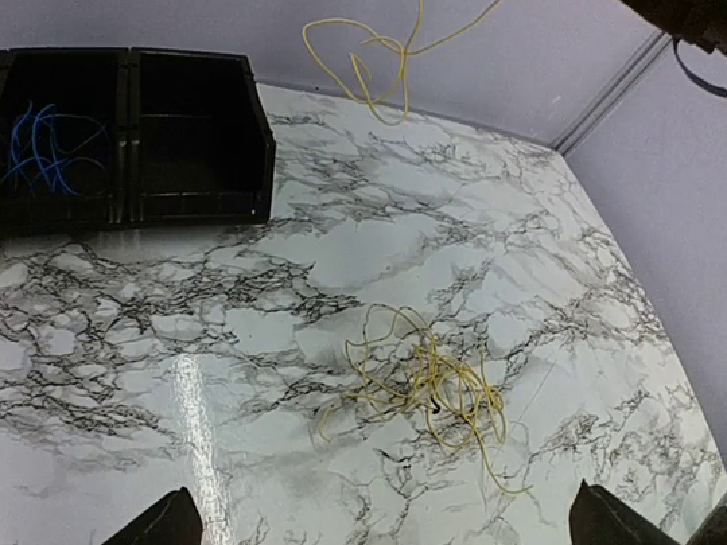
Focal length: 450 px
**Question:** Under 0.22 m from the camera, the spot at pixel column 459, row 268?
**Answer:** no

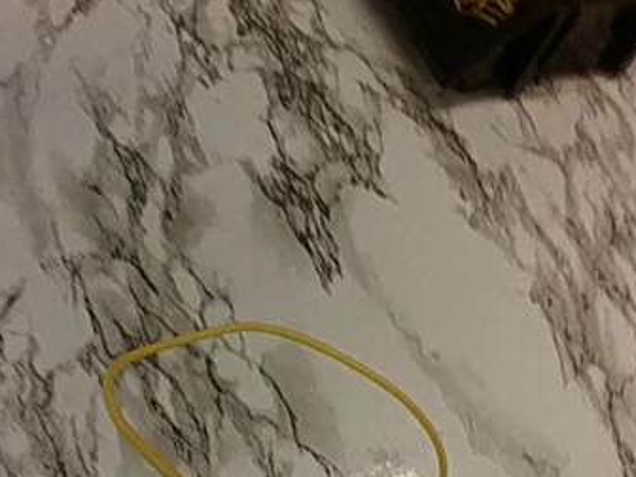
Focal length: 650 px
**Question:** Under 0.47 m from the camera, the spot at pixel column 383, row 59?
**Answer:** yes

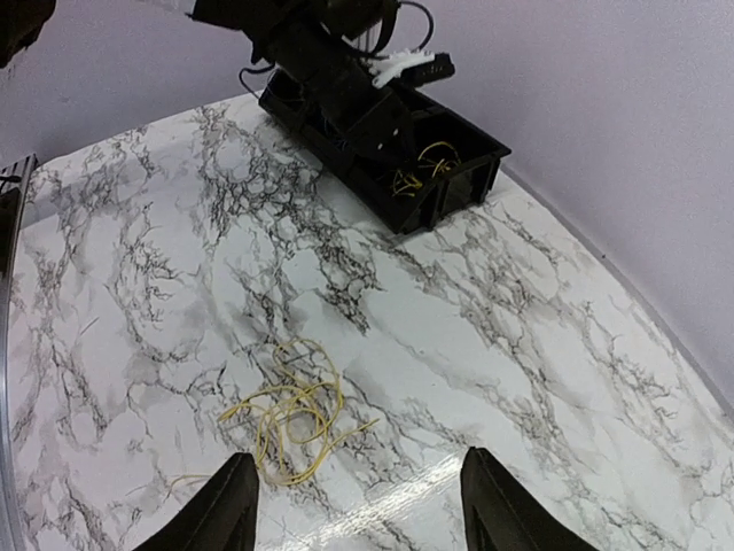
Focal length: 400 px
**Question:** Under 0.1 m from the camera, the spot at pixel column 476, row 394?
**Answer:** no

